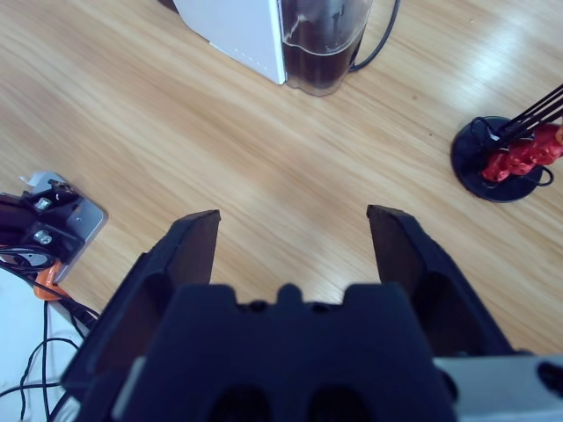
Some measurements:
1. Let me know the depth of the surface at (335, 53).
I'd estimate 10.9 inches.
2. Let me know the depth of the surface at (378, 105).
I'd estimate 13.6 inches.
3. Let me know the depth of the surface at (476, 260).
I'd estimate 12.2 inches.
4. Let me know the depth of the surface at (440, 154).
I'd estimate 13.0 inches.
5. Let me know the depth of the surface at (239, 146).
I'd estimate 13.6 inches.
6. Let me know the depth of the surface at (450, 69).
I'd estimate 13.7 inches.
